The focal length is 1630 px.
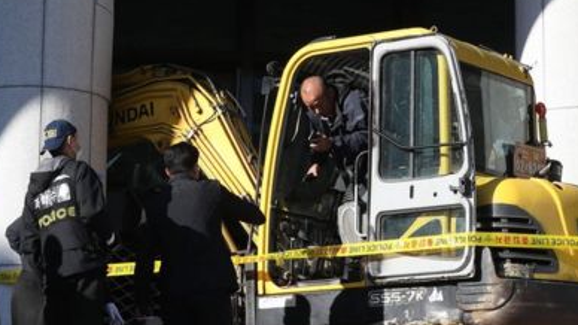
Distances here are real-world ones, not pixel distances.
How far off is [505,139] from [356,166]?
1104mm

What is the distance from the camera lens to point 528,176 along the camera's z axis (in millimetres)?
11080

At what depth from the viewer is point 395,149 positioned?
10712 mm

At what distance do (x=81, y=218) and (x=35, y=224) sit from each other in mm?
356

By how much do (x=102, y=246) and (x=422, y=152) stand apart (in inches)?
92.7

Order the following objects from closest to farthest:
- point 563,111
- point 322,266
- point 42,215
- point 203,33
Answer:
1. point 42,215
2. point 322,266
3. point 563,111
4. point 203,33

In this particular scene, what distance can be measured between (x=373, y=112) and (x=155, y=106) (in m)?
3.10

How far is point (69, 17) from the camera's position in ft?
43.1

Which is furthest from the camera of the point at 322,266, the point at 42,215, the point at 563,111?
the point at 563,111

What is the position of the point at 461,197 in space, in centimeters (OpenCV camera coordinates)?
(109, 22, 1039)

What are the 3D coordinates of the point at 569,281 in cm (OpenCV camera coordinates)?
(179, 75, 1048)

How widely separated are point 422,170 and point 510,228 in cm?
70

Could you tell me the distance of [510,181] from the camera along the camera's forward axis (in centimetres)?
1063

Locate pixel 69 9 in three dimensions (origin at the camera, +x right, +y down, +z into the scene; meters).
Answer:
(-1.78, -1.24, 13.13)

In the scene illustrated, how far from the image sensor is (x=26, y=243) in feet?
31.7

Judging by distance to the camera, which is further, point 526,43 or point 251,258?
point 526,43

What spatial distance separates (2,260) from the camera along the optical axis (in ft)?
41.1

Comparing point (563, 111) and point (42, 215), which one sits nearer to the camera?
point (42, 215)

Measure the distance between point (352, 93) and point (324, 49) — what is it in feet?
1.18

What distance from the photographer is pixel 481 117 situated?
11184 mm

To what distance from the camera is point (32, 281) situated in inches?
381

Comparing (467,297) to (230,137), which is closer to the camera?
(467,297)

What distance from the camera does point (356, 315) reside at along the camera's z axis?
10.7 metres
